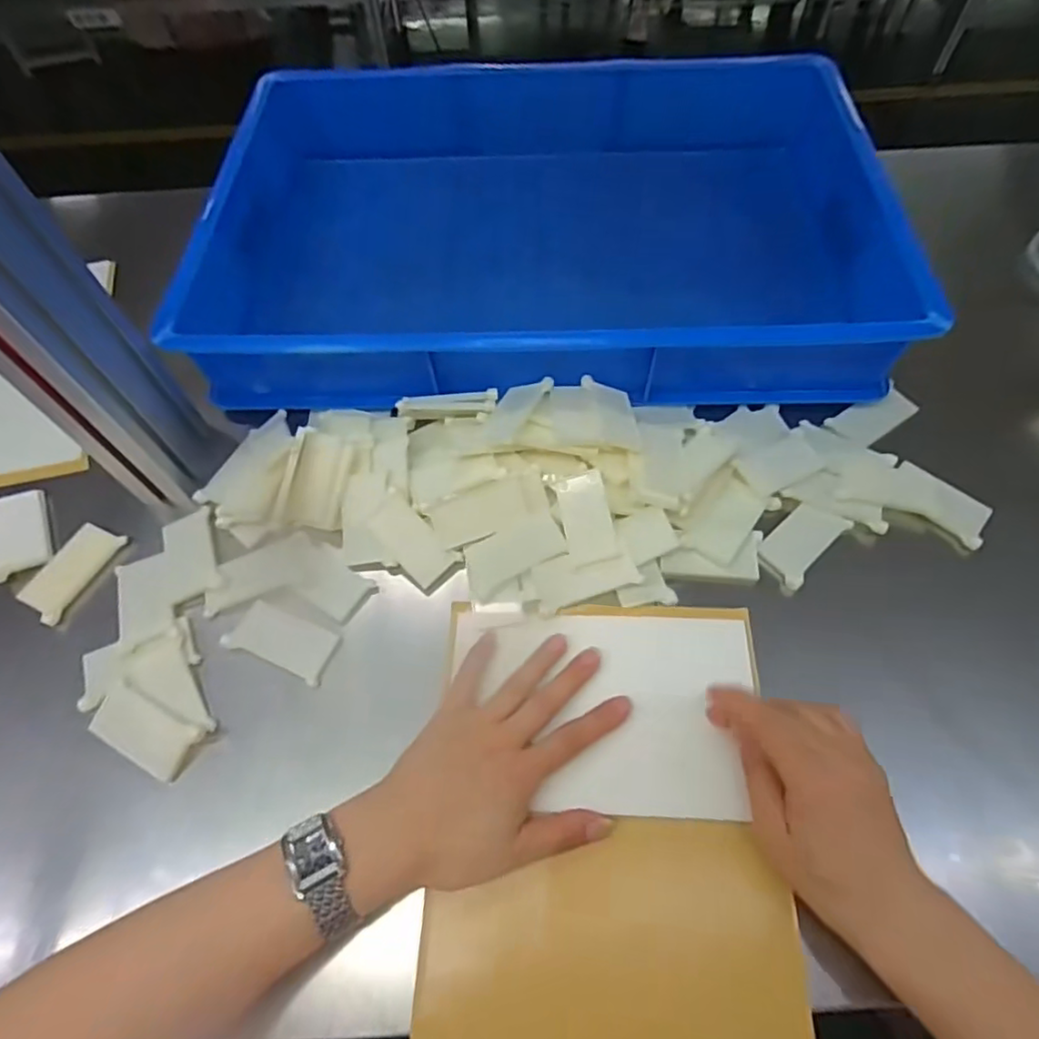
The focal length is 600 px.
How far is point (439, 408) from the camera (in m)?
0.478
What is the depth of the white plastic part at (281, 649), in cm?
40.9
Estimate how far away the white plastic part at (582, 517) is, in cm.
43.7
